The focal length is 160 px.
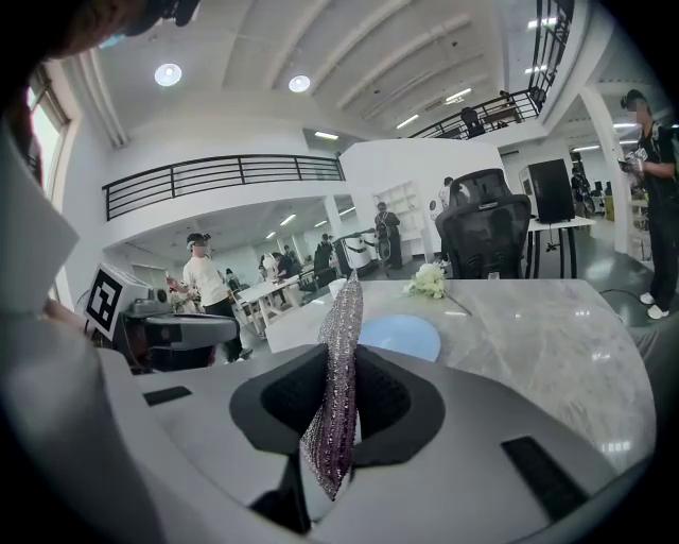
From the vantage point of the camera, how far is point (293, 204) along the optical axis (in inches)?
160.87

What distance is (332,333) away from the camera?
0.346 ft

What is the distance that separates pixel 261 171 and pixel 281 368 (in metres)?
4.43

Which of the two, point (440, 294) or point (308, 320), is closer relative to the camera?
point (440, 294)

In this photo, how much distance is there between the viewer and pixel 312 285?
281.8 centimetres

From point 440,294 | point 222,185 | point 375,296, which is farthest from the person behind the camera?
point 222,185

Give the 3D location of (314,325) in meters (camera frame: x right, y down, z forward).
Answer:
(-0.113, 0.245, 0.644)

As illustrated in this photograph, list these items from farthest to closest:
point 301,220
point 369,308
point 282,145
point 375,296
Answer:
point 301,220 > point 282,145 > point 375,296 > point 369,308

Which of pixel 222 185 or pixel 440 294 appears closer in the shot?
pixel 440 294

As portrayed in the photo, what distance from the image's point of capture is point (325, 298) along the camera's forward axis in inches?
37.14

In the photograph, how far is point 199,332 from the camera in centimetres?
13.1

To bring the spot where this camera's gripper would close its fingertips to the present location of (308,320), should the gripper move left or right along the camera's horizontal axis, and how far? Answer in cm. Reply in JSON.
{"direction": "left", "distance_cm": 14.7}

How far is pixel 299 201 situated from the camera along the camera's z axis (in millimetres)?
4058

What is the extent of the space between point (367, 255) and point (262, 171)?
337.4 centimetres

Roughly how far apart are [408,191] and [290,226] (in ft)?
12.02

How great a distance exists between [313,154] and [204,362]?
549.0cm

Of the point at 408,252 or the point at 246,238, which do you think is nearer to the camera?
the point at 408,252

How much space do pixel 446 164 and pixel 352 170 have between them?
2.67 metres

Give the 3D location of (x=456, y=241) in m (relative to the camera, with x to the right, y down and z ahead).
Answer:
(0.619, -0.135, 0.756)

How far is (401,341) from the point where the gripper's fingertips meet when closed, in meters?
0.36

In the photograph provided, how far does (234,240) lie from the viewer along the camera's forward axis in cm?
421.9

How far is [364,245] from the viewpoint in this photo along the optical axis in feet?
13.52

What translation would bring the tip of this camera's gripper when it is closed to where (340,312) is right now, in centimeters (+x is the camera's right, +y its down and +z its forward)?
(0.6, -2.0, 0.6)

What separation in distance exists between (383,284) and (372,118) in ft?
22.37

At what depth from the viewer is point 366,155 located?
4.01 metres

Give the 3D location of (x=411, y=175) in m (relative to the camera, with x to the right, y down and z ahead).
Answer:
(1.665, -2.185, 3.397)

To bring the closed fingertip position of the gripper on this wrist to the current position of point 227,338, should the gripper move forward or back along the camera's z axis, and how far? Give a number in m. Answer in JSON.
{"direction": "forward", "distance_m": 0.044}
